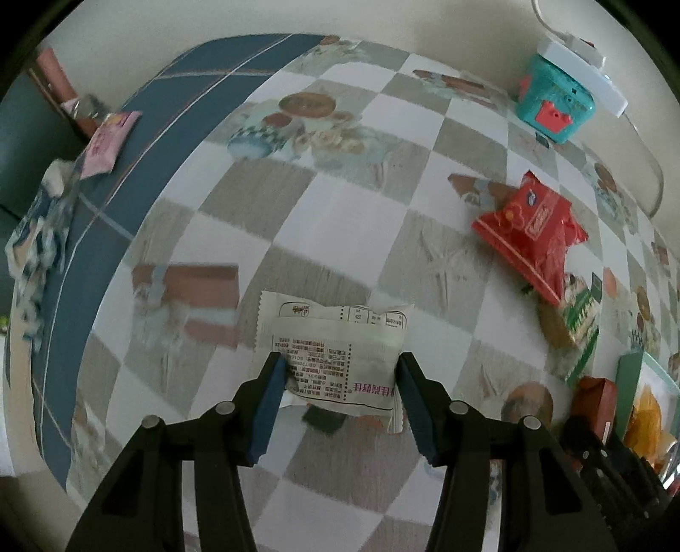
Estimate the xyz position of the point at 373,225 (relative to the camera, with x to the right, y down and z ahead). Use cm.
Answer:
(2.1, -4.0, 15.4)

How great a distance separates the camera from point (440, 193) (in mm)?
161

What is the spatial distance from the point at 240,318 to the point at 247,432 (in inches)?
3.19

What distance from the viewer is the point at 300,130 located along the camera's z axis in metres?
0.176

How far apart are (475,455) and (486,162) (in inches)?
8.20

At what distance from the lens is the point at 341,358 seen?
0.115 m

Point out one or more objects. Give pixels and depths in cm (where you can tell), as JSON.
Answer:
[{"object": "pink sachet", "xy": [106, 145]}, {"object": "white printed snack packet", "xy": [336, 336], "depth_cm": 11.8}]

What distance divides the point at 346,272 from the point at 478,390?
0.105 metres

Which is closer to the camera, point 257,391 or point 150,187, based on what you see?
point 257,391

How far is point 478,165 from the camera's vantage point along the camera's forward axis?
0.169 m

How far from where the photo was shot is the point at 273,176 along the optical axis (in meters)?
0.164

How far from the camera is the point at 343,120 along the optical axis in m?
0.179

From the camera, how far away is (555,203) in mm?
117

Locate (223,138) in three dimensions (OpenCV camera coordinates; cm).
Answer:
(-9.6, -12.8, 17.6)

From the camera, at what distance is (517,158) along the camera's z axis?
0.573 feet

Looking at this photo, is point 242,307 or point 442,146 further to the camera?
point 442,146

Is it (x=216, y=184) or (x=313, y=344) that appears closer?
(x=313, y=344)

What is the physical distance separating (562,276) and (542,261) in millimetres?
18
